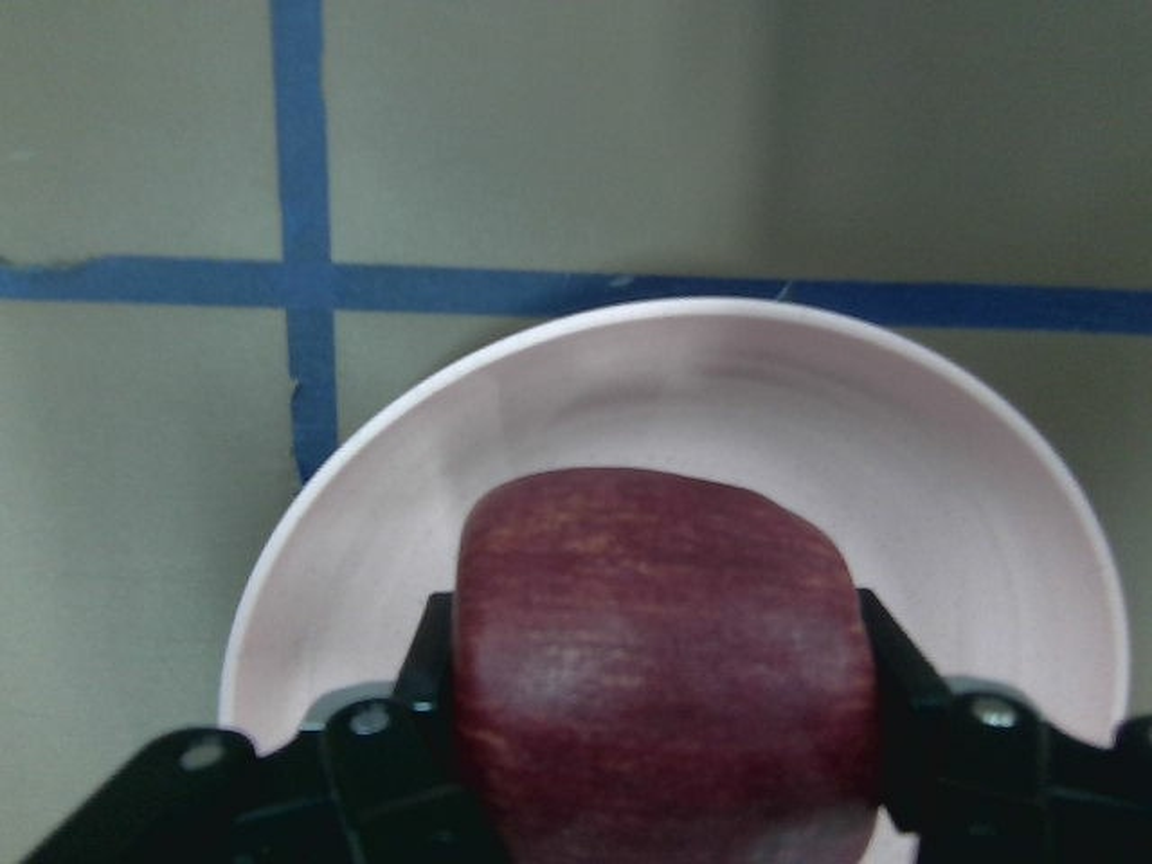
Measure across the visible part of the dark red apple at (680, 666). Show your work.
Real size ≈ 6.1 cm
Opposite edges: (456, 666), (872, 666)
Apparent size = 872 - 456 = 416 px
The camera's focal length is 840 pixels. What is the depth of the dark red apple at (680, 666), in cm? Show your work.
Depth = focal length * real size / apparent size = 840 * 6.1 / 416 = 12.3 cm
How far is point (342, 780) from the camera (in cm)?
9.4
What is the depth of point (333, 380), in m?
0.184
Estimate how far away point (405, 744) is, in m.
0.102
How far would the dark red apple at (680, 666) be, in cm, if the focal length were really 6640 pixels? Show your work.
Depth = focal length * real size / apparent size = 6640 * 6.1 / 416 = 97.4 cm
